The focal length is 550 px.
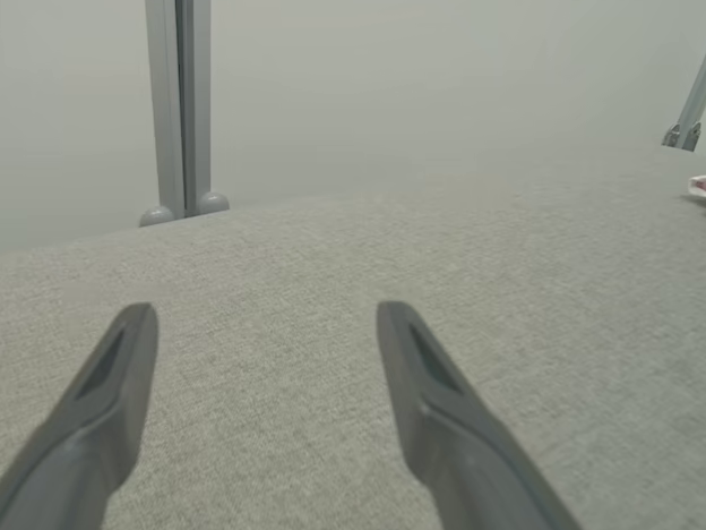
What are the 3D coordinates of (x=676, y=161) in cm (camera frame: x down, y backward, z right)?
(-8.7, -50.7, 27.2)

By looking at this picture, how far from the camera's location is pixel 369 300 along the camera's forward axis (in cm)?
24.5

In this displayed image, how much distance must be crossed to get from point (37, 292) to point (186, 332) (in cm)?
7.8

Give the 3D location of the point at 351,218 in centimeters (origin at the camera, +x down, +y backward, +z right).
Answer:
(-2.8, -33.6, -0.2)

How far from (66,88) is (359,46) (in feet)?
1.113

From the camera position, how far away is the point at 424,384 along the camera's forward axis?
87mm

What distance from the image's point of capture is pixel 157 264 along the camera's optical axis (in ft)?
0.860

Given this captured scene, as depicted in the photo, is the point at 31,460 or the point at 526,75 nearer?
the point at 31,460

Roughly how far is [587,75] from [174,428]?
0.953m

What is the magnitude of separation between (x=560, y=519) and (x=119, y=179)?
577 millimetres

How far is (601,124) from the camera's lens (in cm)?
103.4

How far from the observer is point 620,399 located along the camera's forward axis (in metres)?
0.207

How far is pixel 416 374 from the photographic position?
0.089m

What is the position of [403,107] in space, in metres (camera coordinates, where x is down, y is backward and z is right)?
(-0.208, -0.756, 0.064)

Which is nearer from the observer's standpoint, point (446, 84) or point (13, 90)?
point (13, 90)

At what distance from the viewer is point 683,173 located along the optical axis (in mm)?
467

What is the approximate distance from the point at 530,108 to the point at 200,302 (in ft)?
2.603

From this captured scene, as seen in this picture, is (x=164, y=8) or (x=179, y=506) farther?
(x=164, y=8)

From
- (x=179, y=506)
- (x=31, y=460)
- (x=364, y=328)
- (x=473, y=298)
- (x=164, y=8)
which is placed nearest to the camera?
(x=31, y=460)

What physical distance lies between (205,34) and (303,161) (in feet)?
0.660

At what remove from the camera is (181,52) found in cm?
55.2

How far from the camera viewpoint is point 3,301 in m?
0.223

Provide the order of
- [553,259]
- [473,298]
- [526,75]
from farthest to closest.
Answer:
1. [526,75]
2. [553,259]
3. [473,298]
